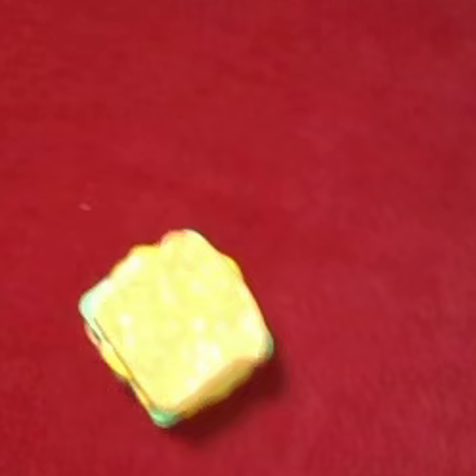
[request] What does the block at pixel column 174, row 320 measure across? (Unit: meters) A rough figure will do. Digits only.
[reply] 0.06
[request] In this picture, how far from the camera is the block at pixel column 174, row 320? (Unit: meters) A rough figure will do. Digits only.
[reply] 0.40
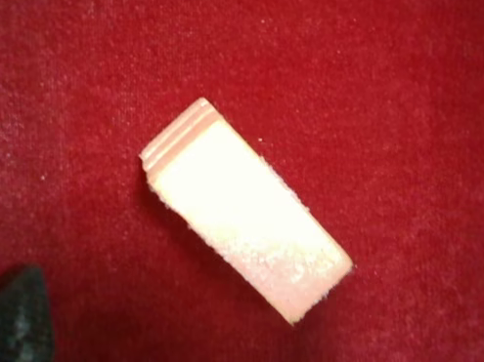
[request] In this picture, how far from the camera is the block? (Unit: meters) A rough figure will do. Digits only.
[reply] 0.16
